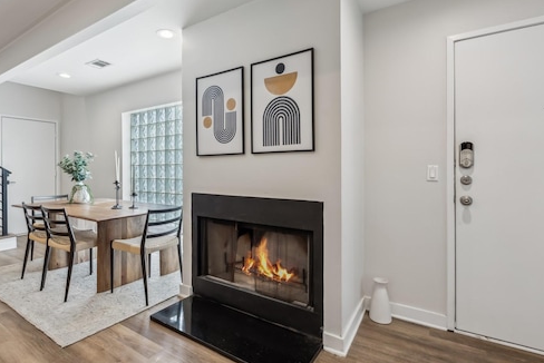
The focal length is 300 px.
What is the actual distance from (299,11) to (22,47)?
9.12ft

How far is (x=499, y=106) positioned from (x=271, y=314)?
208 cm

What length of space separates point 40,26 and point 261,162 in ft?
7.87

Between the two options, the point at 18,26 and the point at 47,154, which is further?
the point at 47,154

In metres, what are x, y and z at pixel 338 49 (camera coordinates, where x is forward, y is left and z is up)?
(1.86, -0.40, 0.82)

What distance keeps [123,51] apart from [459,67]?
10.4ft

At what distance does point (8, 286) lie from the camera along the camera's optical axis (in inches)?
103

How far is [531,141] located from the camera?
201 cm

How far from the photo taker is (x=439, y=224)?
227cm

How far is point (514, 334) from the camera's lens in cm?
209

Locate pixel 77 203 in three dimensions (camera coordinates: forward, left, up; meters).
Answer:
(3.35, 2.32, -0.26)

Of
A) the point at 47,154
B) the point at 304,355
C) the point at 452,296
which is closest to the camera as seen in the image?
the point at 304,355

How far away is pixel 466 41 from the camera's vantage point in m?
2.15

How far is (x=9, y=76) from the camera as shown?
3079 mm

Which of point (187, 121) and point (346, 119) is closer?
point (346, 119)

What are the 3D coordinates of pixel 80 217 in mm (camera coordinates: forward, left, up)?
(2528, 1717, -322)

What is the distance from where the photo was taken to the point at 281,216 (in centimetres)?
208

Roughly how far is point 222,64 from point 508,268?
2.45m

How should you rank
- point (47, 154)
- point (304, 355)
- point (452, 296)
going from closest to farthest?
point (304, 355) → point (452, 296) → point (47, 154)

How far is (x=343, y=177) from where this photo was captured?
192 cm

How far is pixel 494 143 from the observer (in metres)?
2.11

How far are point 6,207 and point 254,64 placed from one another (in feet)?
14.5

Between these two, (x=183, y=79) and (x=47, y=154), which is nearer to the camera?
(x=183, y=79)
